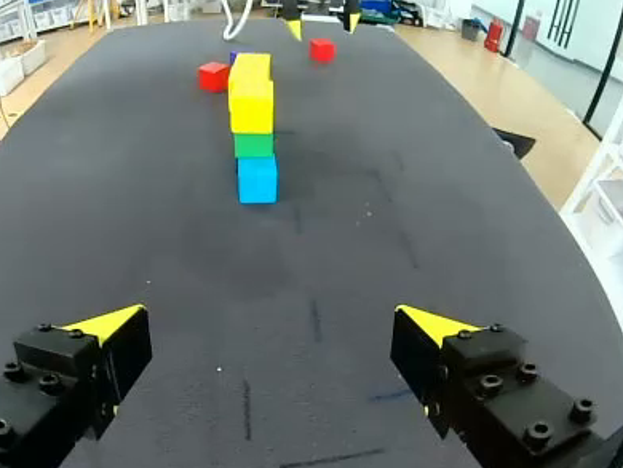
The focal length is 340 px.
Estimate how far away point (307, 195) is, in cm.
28.5
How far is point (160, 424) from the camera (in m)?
0.14
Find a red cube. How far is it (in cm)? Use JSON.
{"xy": [214, 75], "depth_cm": 41.0}
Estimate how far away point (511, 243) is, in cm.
25.2
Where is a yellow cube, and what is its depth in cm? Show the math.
Pixel: (253, 96)
Edges: (252, 82), (252, 133)
Apparent size = 133 - 82 = 51 px
Real size ≈ 3.7 cm
Depth = focal length · real size / apparent size = 340 · 3.7 / 51 = 24.7 cm
